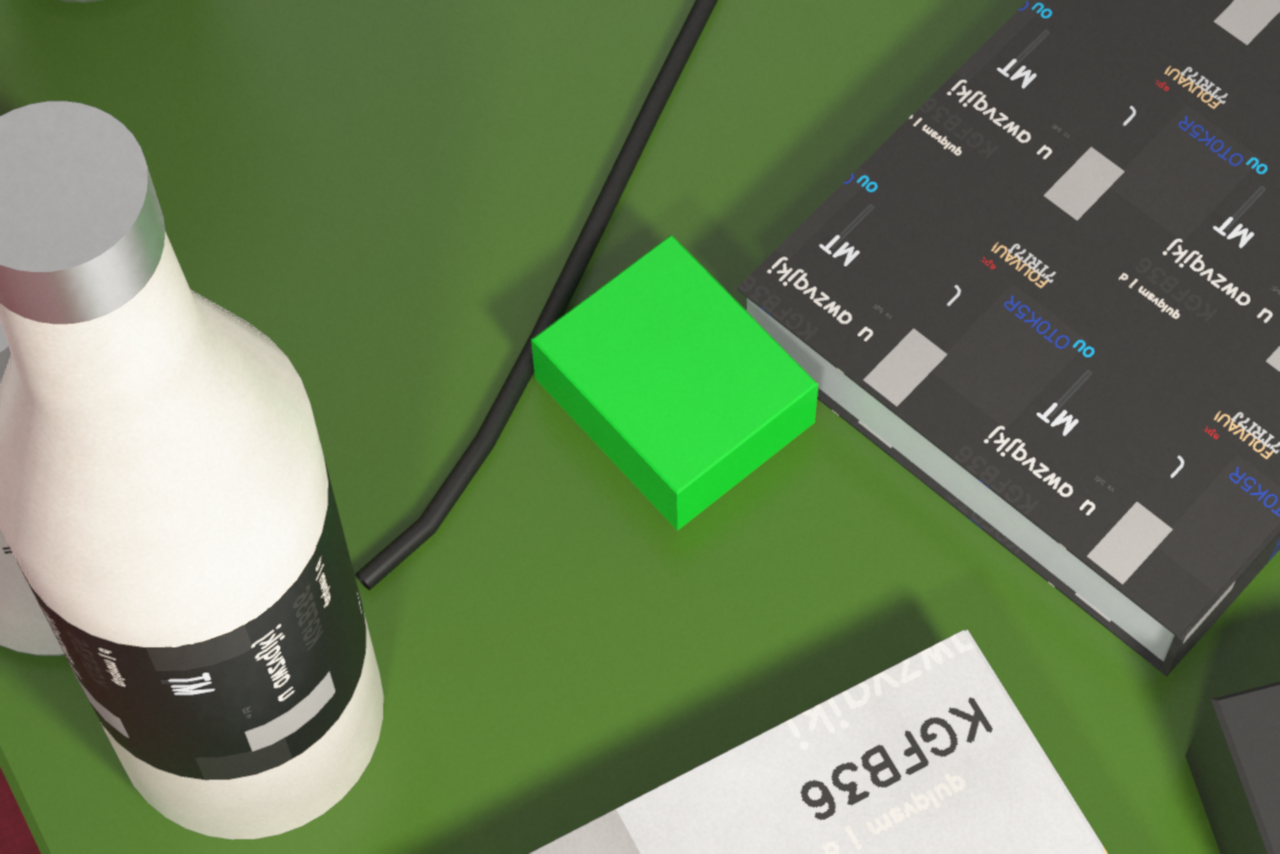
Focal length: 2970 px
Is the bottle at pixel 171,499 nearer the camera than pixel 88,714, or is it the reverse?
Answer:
bottle at pixel 171,499
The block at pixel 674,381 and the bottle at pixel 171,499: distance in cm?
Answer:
18.7
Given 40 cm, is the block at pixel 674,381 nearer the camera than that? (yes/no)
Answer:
No.
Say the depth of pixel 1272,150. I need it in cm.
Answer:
69.2
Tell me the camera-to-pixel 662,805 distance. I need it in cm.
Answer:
62.4
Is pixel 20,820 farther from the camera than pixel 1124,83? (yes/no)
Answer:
Yes.
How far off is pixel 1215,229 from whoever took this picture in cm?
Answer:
68.3
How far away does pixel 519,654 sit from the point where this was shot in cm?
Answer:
66.5
